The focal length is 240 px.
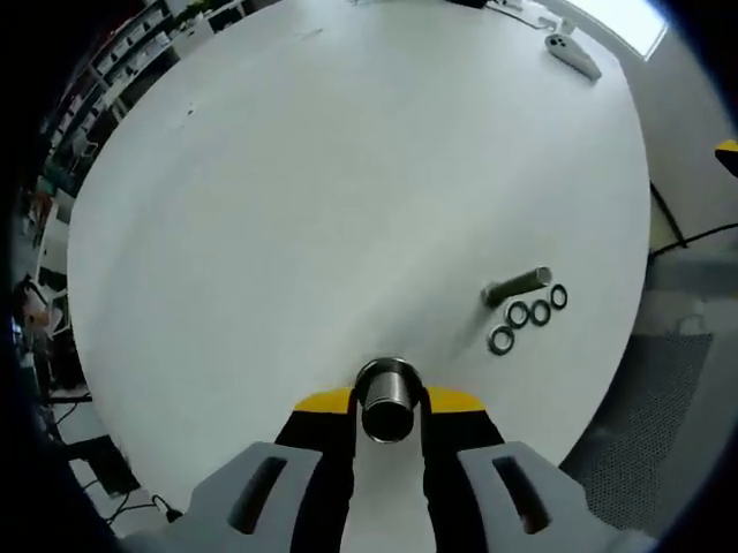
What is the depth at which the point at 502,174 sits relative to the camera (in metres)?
0.168

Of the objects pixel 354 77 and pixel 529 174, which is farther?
pixel 354 77

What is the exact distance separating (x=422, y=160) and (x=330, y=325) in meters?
0.139

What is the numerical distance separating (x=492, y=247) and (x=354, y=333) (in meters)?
0.110

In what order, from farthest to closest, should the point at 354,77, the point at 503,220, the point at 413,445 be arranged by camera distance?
the point at 354,77
the point at 503,220
the point at 413,445

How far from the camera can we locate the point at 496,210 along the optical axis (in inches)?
6.40

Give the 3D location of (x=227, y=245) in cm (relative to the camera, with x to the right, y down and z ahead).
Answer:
(-12.3, -2.9, 16.4)

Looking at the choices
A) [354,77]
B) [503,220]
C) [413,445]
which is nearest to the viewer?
[413,445]

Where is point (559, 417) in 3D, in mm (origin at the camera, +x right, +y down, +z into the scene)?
(139, 106, 133)

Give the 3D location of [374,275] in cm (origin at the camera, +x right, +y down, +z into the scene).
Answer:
(-0.6, -0.4, 15.6)

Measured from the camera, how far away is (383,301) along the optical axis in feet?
0.503

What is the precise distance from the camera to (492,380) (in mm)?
142

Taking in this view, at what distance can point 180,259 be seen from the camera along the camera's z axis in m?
0.164

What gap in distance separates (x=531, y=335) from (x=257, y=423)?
0.675ft

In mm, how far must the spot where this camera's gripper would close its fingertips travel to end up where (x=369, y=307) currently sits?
46

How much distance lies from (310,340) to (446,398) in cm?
9.5

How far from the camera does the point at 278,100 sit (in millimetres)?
193

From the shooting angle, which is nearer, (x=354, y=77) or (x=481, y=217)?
(x=481, y=217)

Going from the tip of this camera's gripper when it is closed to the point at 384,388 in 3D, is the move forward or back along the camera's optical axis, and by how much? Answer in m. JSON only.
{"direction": "back", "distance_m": 0.028}

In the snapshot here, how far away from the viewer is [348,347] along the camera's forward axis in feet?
0.489

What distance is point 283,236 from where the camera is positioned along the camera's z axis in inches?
6.42

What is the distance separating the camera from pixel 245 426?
13.9 centimetres

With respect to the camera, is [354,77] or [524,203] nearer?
[524,203]

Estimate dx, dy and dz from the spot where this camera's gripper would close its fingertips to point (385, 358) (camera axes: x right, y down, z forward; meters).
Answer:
(0.004, -0.005, 0.015)

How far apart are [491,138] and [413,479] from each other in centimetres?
28.2

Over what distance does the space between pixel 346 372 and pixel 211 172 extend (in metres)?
0.223

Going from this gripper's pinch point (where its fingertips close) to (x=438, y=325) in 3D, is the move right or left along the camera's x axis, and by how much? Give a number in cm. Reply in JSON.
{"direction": "right", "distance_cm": 3.7}
